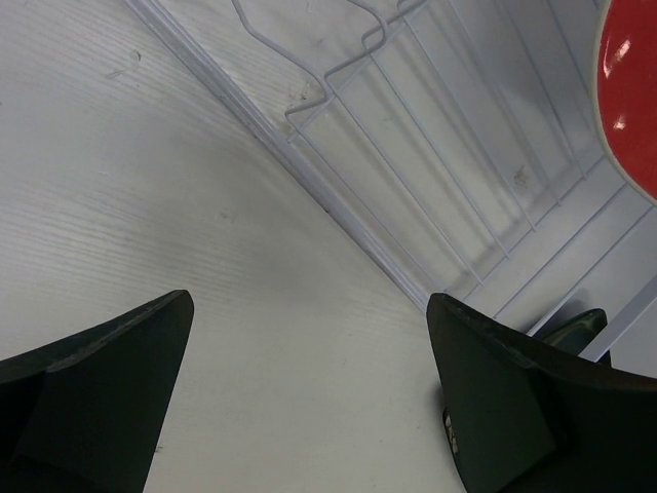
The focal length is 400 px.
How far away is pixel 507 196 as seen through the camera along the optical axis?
0.328 meters

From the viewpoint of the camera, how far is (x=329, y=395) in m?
0.335

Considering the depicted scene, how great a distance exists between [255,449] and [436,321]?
10.04 inches

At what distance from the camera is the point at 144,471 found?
113 mm

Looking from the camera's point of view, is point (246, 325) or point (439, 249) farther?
point (439, 249)

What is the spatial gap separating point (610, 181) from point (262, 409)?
1.195 feet

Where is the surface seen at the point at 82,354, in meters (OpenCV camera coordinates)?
(-0.052, 0.022, 0.085)

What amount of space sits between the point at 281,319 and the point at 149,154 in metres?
0.144

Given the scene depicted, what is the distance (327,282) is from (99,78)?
0.626 ft

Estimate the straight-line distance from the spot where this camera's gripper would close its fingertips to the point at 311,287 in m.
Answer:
0.148

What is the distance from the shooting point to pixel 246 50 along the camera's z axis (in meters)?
0.232

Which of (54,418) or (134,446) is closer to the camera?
(54,418)

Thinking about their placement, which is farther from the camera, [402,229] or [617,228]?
[617,228]

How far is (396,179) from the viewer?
0.290m

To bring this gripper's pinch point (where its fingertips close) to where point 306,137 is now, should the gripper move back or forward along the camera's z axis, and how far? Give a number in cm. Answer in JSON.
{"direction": "forward", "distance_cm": 11.0}

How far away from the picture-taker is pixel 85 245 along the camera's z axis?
0.786 ft

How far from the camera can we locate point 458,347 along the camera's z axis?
0.382 feet

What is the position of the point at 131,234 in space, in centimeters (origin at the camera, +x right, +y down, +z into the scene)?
(-11.9, -1.1, 24.6)

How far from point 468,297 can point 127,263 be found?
0.882 ft

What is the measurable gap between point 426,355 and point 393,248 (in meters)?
0.113

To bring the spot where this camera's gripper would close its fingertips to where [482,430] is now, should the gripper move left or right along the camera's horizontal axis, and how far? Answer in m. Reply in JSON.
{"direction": "right", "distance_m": 0.045}

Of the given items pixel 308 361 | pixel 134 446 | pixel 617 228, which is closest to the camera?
pixel 134 446

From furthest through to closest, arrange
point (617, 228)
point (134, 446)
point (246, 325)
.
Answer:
point (617, 228)
point (246, 325)
point (134, 446)

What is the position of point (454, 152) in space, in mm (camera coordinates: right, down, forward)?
(97, -75, 299)

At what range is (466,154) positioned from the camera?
0.992 ft

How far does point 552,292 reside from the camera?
1.252ft

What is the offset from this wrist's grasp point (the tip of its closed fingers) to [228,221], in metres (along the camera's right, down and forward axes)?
(-0.057, -0.038, 0.113)
